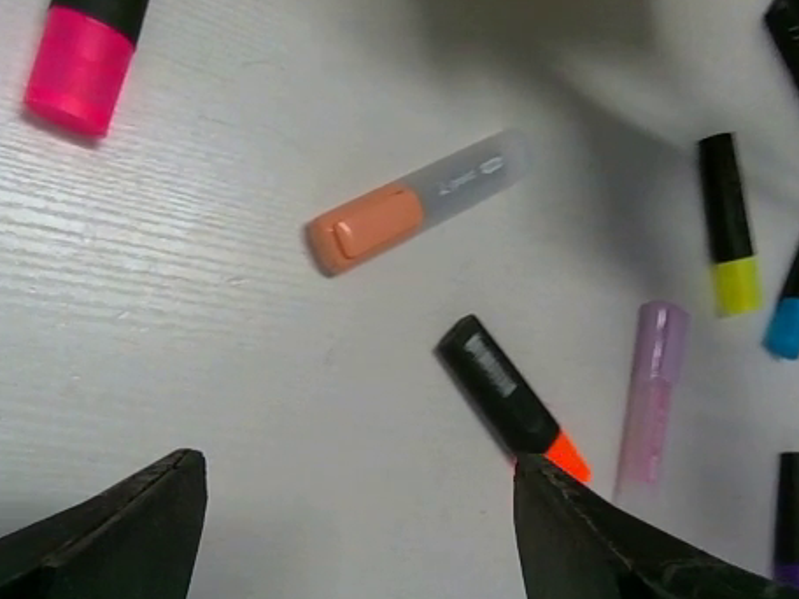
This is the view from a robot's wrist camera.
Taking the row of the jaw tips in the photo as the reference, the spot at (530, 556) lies below it.
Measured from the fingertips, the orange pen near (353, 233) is 14.2 centimetres away.
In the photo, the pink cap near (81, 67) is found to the left of the gripper.
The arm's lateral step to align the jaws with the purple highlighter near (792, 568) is 27.7 centimetres to the right.
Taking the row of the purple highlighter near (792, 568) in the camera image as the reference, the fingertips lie above it.
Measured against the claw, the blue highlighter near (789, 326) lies right.
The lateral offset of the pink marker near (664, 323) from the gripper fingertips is 15.7 centimetres to the right.
